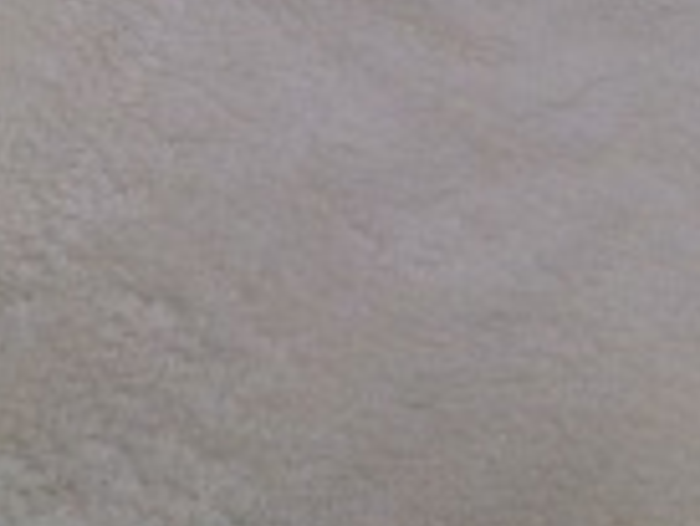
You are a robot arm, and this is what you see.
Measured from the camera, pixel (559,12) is 23.0 centimeters away.
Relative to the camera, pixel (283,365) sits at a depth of 18.2 centimeters.
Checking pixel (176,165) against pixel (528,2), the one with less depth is pixel (176,165).
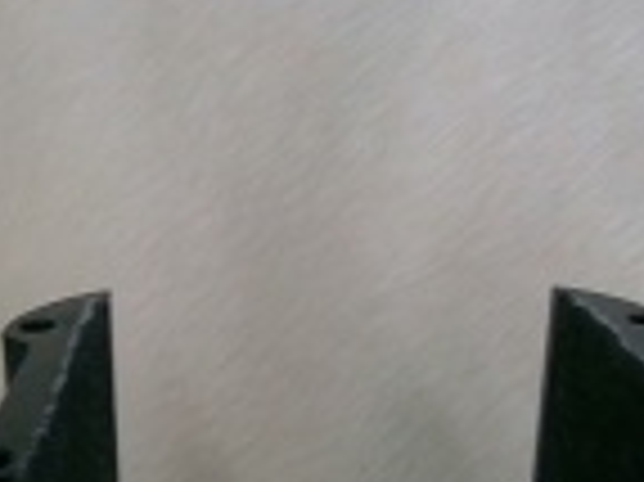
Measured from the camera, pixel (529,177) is 15.8 centimeters away.
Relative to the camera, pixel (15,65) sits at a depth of 16.6 centimeters.
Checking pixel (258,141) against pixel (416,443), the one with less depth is pixel (416,443).
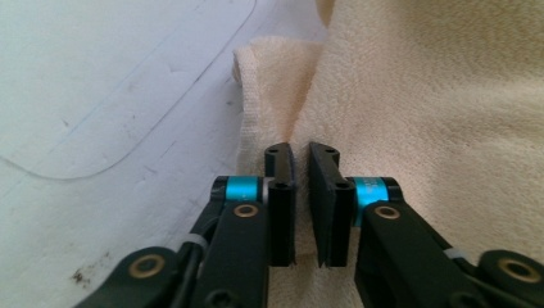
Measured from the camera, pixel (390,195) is 7.8 centimeters away.
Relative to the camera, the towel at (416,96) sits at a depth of 11.7 centimeters.
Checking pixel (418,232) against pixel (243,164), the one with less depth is pixel (418,232).
